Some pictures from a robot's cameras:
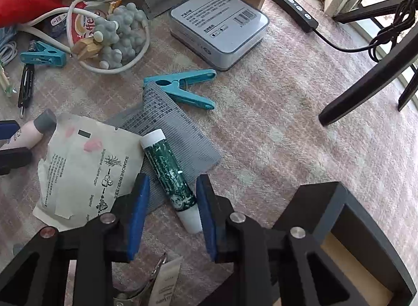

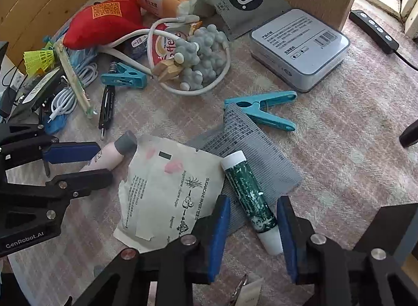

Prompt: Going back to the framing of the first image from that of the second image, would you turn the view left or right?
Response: right

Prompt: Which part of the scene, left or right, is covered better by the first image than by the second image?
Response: right

